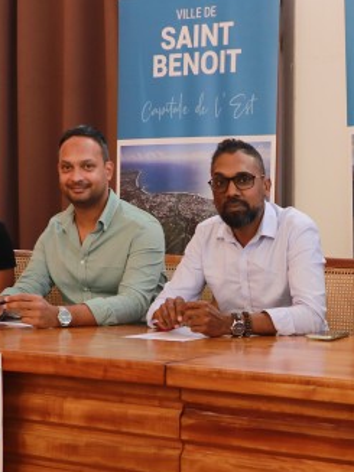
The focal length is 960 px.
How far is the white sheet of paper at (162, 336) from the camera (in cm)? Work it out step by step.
Edges: (127, 337), (206, 337)
Real size: about 19.6 cm
Apparent size = 206 - 127 = 79 px
Distance from the camera = focal length * real size / apparent size = 960 * 19.6 / 79 = 238.2 cm
